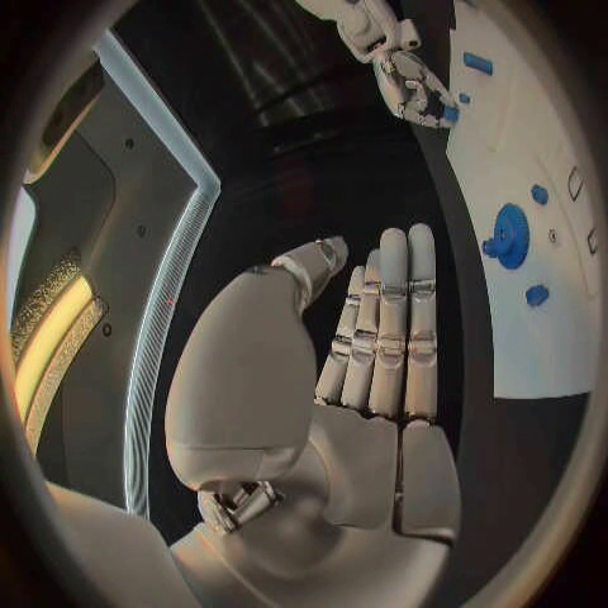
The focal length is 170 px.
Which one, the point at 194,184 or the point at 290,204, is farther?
the point at 194,184

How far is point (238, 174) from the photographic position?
139.1 cm

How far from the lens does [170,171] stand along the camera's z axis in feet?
3.353

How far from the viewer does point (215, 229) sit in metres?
1.150

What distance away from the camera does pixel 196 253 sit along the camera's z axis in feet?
3.742

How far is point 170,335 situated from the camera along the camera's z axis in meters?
0.934

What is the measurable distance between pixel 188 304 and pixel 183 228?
566mm

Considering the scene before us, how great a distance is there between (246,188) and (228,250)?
0.524 metres

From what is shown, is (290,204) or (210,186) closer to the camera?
(290,204)

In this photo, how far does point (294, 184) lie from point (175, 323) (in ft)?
3.531

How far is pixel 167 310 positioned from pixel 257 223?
79.9 centimetres

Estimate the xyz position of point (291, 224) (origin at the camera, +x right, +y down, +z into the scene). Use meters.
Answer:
(-0.075, -0.328, 0.849)

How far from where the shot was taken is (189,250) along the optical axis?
114.5cm

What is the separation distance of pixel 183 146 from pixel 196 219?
2.006 feet

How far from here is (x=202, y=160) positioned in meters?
1.215

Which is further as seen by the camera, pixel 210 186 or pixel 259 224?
pixel 210 186

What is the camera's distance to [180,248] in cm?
108.8

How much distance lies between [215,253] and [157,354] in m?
0.681

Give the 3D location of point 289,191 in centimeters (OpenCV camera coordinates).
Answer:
(-10.5, -55.1, 96.4)

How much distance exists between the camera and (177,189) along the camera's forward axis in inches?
43.36

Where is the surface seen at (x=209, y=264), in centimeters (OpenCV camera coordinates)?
(-64.3, -21.1, 101.7)
